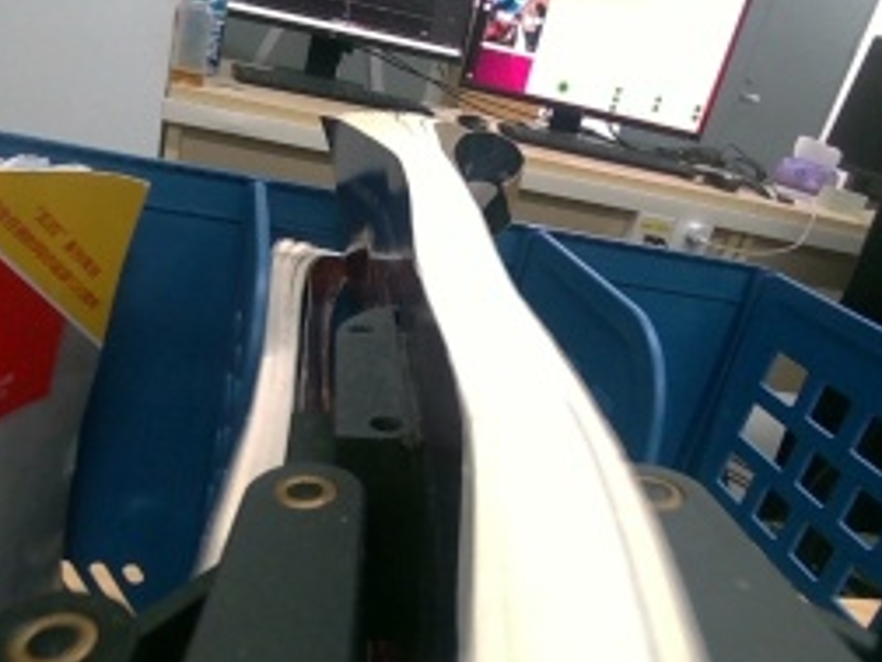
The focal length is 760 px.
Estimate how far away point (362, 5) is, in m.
1.684
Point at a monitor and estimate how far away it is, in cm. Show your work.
Location: (607, 22)
Edge pixels: (481, 13), (721, 76)
Span in the image = sqrt((721 - 481)**2 + (76 - 13)**2) = 248 px
True span ~ 60.3 cm
Distance from the camera = focal length * true span / span in the image = 760 * 60.3 / 248 = 184.8 cm
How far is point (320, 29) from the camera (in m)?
1.700
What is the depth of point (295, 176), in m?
1.418
